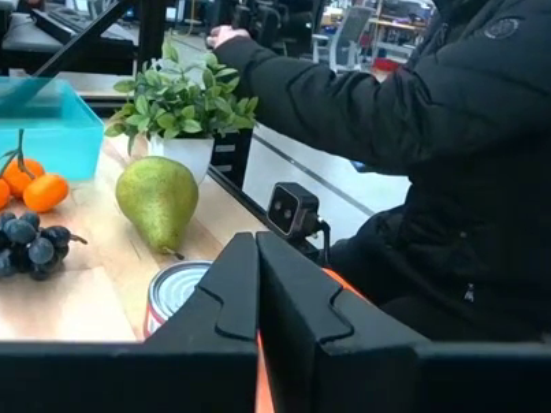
<question>You're trying to reach the dark jacket @ x=486, y=126. Move left or right?</question>
<answer>right</answer>
<question>tcp to the dark jacket @ x=486, y=126 along the approach axis, how far</question>
<answer>321mm</answer>
